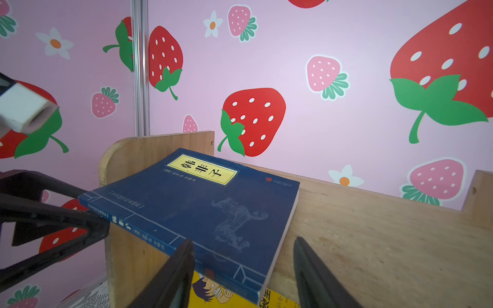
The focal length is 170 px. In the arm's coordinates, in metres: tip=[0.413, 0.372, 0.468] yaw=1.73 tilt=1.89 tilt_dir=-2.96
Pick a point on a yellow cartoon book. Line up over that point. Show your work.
Yellow cartoon book: pixel (209, 295)
Where the gripper would land: (239, 278)
Offset right in the image ≈ -0.030 m
Offset up in the image ≈ 0.127 m (measured in the arm's xy plane; from this camera angle, the point appears below the landing spot)
Image right, in the arm's axes = (cos(yaw), sin(yaw)) = (cos(1.73), sin(1.73)) = (-0.159, 0.987)
Image up, in the arm's axes = (-sin(yaw), cos(yaw)) = (-0.987, -0.159)
Move = offset right × image right + offset up × image up = -0.030 × (-0.159, 0.987) + 0.127 × (-0.987, -0.159) = (-0.121, -0.050) m
Target = tip + move = (0.413, 0.372) + (-0.121, -0.050) = (0.292, 0.322) m
Distance to move = √((-0.121)² + (-0.050)²) = 0.131 m
Lined up before the move (within 0.02 m)? 0.131 ≥ 0.02, so no
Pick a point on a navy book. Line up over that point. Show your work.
Navy book: pixel (199, 197)
Where the gripper would land: (239, 278)
Offset right in the image ≈ -0.041 m
Offset up in the image ≈ 0.073 m
Image right, in the arm's axes = (cos(yaw), sin(yaw)) = (cos(1.73), sin(1.73)) = (-0.159, 0.987)
Image up, in the arm's axes = (-sin(yaw), cos(yaw)) = (-0.987, -0.159)
Move = offset right × image right + offset up × image up = -0.041 × (-0.159, 0.987) + 0.073 × (-0.987, -0.159) = (-0.066, -0.052) m
Target = tip + move = (0.413, 0.372) + (-0.066, -0.052) = (0.347, 0.320) m
Distance to move = √((-0.066)² + (-0.052)²) = 0.084 m
Lined up before the move (within 0.02 m)? 0.084 ≥ 0.02, so no
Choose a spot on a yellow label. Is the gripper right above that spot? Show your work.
Yellow label: pixel (187, 164)
Where the gripper would land: (239, 278)
Offset right in the image ≈ -0.072 m
Offset up in the image ≈ 0.138 m
Image right, in the arm's axes = (cos(yaw), sin(yaw)) = (cos(1.73), sin(1.73)) = (-0.159, 0.987)
Image up, in the arm's axes = (-sin(yaw), cos(yaw)) = (-0.987, -0.159)
Move = offset right × image right + offset up × image up = -0.072 × (-0.159, 0.987) + 0.138 × (-0.987, -0.159) = (-0.125, -0.093) m
Target = tip + move = (0.413, 0.372) + (-0.125, -0.093) = (0.288, 0.279) m
Distance to move = √((-0.125)² + (-0.093)²) = 0.156 m
Lined up (within 0.02 m)? 0.156 ≥ 0.02, so no
